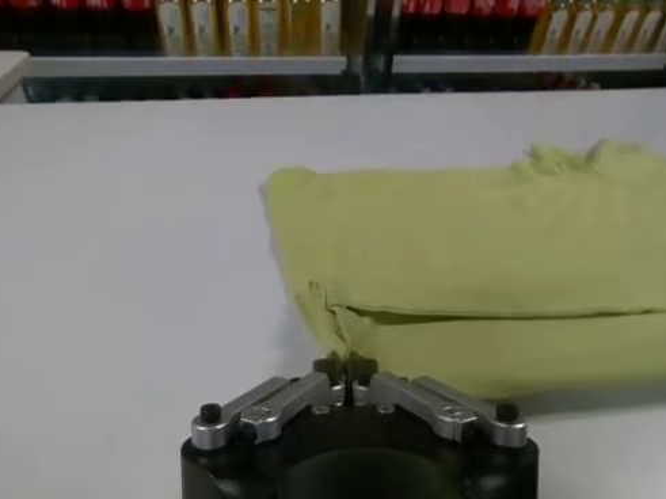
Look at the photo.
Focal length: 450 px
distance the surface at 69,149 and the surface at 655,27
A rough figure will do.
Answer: The estimated distance from the surface at 655,27 to the surface at 69,149 is 152cm.
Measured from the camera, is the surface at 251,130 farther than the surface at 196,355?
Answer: yes
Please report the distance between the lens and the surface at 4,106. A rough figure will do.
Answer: The estimated depth of the surface at 4,106 from the camera is 53cm.
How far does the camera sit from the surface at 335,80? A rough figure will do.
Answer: The camera's distance to the surface at 335,80 comes out to 117cm.
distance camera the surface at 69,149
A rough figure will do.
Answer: From where the picture was taken, the surface at 69,149 is about 45cm away.
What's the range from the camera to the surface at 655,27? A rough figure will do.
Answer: The camera is separated from the surface at 655,27 by 128cm.
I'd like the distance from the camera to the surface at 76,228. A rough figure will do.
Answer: The surface at 76,228 lies at roughly 35cm from the camera.
